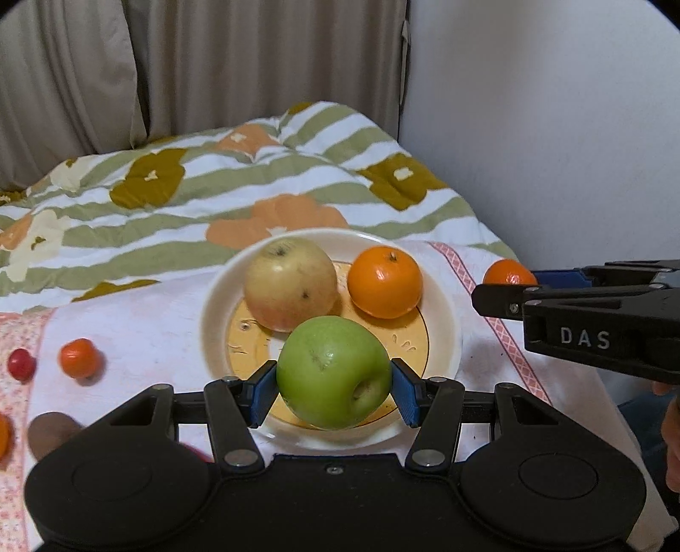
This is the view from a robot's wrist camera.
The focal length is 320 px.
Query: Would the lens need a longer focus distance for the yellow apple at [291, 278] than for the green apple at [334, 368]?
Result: yes
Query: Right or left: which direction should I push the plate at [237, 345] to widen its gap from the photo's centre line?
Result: left
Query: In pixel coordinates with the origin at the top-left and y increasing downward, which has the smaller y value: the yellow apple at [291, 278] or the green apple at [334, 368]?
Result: the yellow apple
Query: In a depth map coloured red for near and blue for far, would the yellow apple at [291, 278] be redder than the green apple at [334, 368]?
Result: no
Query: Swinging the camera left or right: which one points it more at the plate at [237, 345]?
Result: left
